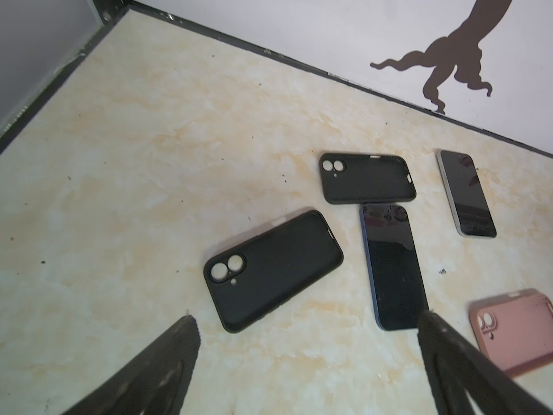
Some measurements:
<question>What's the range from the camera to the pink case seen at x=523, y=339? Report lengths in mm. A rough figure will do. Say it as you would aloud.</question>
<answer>three hundred eight millimetres</answer>
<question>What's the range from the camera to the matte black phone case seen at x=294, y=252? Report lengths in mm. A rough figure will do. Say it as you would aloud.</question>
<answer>two hundred seventy-two millimetres</answer>
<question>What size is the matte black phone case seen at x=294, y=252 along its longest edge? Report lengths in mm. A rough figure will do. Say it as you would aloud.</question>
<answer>one hundred forty-eight millimetres</answer>
